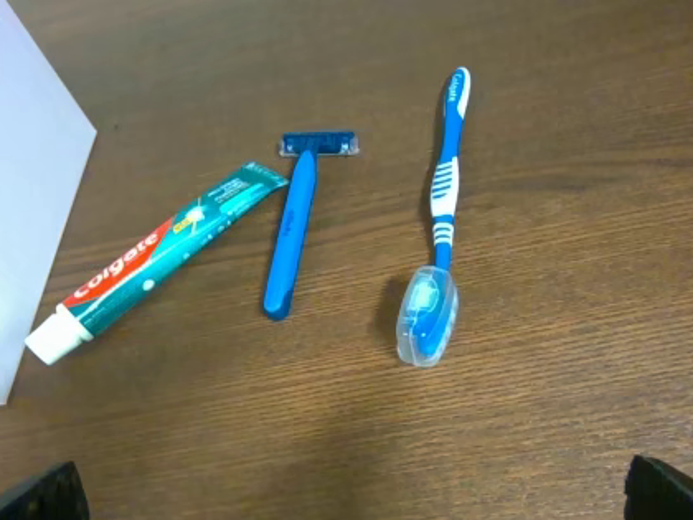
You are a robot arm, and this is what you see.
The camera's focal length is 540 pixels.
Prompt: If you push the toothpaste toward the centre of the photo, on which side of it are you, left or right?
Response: Left.

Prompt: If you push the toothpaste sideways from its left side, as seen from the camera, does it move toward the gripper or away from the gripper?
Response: Toward the gripper.

